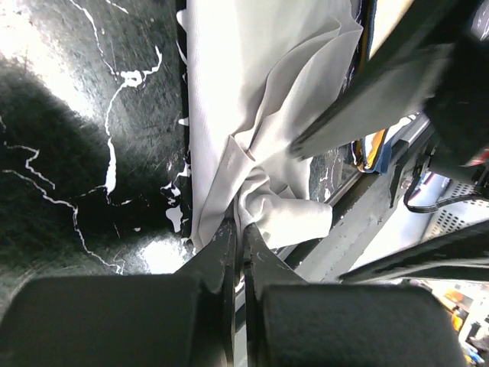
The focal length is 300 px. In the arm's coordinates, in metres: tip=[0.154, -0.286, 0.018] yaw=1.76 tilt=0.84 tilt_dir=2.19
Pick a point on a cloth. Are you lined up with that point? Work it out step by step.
Cloth: at (269, 61)
Where the gripper would land if lowered vertically: (228, 216)
Error right in the picture ≈ 0.024 m
Error up in the picture ≈ 0.073 m
Picture right, in the arm's axes = (cos(yaw), sin(yaw)) = (cos(1.76), sin(1.76)) = (-0.188, 0.982)
Picture up, in the arm's axes = (-sin(yaw), cos(yaw)) = (-0.982, -0.188)
Move = error right × picture right + error up × picture up = 0.024 × (-0.188, 0.982) + 0.073 × (-0.982, -0.188) = (-0.076, 0.010) m
Goal = tip + move = (0.154, -0.286) + (-0.076, 0.010) = (0.078, -0.276) m
Distance to move = √((-0.076)² + 0.010²) = 0.077 m
Lined up (within 0.02 m)? 0.077 ≥ 0.02, so no
